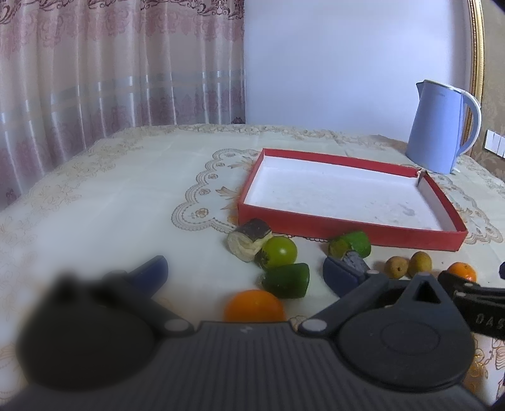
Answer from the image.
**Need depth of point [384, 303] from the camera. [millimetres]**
79 millimeters.

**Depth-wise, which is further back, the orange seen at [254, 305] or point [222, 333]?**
The orange seen at [254, 305].

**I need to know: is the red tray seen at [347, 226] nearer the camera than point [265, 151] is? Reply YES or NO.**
YES.

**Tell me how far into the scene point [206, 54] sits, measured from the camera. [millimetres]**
1023 millimeters.

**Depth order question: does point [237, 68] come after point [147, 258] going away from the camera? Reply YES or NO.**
YES.

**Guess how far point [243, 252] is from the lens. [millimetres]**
220 millimeters.

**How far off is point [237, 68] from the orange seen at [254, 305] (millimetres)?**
1330 millimeters.

